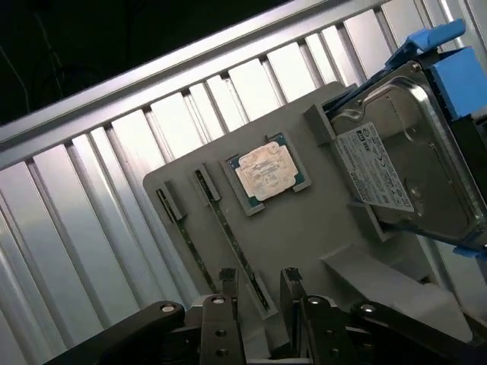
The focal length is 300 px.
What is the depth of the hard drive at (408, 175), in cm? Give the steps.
Actual size ≈ 9.8 cm
Edges: (372, 86), (435, 238)
Apparent size = √((435 − 372)² + (238 − 86)²) = 165 px
Depth = focal length × actual size / apparent size = 300 × 9.8 / 165 = 17.8 cm
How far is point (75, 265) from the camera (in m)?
0.280
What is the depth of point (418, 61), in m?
0.130
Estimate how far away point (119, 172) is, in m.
0.281
